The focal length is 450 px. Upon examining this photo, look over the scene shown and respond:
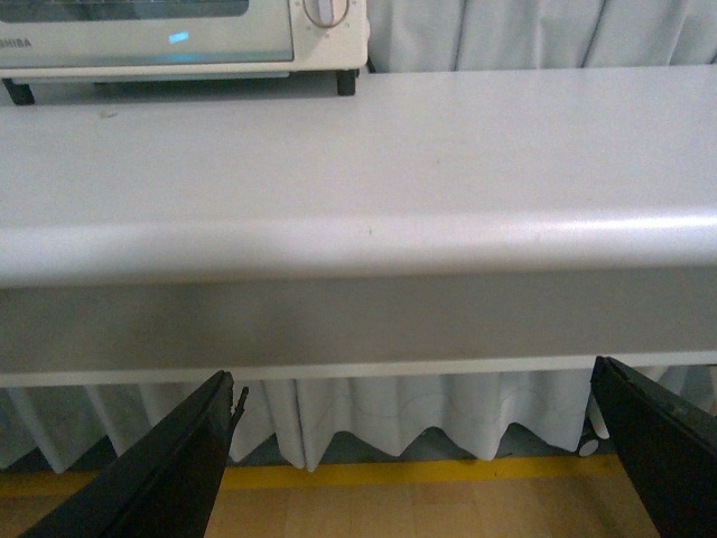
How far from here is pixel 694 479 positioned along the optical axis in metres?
0.07

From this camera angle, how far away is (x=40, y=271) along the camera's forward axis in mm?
217

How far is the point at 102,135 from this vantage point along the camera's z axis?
357mm

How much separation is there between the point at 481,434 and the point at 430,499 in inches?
6.50

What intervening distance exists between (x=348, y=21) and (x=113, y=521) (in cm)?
40.7

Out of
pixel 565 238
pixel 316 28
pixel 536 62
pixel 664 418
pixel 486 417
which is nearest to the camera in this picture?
pixel 664 418

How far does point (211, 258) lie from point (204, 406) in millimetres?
144

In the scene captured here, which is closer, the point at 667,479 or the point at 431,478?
the point at 667,479

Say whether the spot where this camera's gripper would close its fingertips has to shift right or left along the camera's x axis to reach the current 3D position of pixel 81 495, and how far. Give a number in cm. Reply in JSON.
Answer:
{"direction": "left", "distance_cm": 4.9}

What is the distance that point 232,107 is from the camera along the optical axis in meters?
0.41

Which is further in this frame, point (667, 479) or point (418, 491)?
point (418, 491)

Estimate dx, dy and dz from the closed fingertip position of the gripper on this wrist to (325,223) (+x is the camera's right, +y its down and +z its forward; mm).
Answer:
(-24, -47, 119)

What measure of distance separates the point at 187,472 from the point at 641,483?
84mm

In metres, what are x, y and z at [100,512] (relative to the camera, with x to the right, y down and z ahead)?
(-0.036, 0.033, 0.062)

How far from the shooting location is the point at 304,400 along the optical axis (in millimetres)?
799

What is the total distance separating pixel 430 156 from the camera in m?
0.30

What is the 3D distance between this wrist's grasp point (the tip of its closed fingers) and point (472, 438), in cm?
83.9

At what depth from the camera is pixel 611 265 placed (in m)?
0.22

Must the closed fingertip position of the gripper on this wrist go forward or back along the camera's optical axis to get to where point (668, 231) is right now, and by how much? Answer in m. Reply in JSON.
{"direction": "forward", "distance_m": 0.115}

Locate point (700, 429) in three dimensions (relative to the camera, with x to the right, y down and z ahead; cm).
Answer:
(5.6, 2.5, 7.2)

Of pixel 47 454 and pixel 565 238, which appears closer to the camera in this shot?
pixel 565 238

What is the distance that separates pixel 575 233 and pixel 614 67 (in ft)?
1.47

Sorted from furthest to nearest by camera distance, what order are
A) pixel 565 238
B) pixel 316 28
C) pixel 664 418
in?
pixel 316 28 → pixel 565 238 → pixel 664 418

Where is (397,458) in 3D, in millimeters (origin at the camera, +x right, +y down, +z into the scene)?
(78, 378, 910)

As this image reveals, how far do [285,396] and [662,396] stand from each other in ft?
2.53

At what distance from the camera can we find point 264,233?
0.22 meters

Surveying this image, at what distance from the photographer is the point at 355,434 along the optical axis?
884 millimetres
